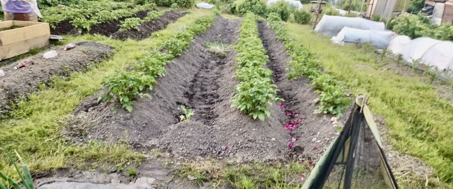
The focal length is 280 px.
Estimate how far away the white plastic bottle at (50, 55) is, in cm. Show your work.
Edge pixels: (42, 56), (57, 52)
Real size ≈ 34.2 cm
Size in pixels = √((57 − 42)² + (56 − 52)²) = 16 px
Depth = focal length × real size / size in pixels = 280 × 34.2 / 16 = 598.5 cm
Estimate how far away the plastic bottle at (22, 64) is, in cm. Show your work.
Edge pixels: (14, 68), (33, 61)
Real size ≈ 40.5 cm
Size in pixels = √((33 − 14)² + (68 − 61)²) = 20 px
Depth = focal length × real size / size in pixels = 280 × 40.5 / 20 = 567.0 cm
